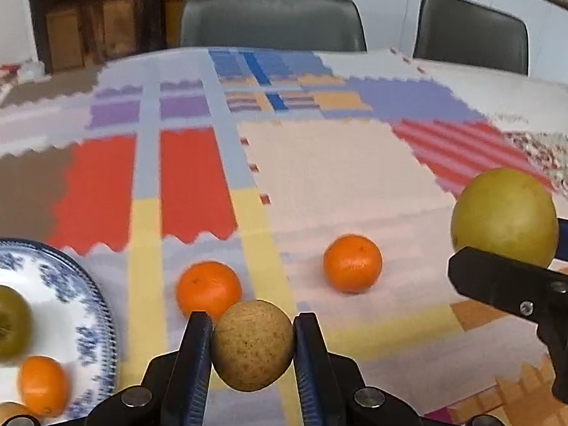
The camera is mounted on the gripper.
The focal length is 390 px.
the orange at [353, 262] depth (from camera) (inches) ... 10
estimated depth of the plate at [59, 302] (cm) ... 24
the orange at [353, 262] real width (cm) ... 4
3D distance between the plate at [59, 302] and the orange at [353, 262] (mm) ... 199
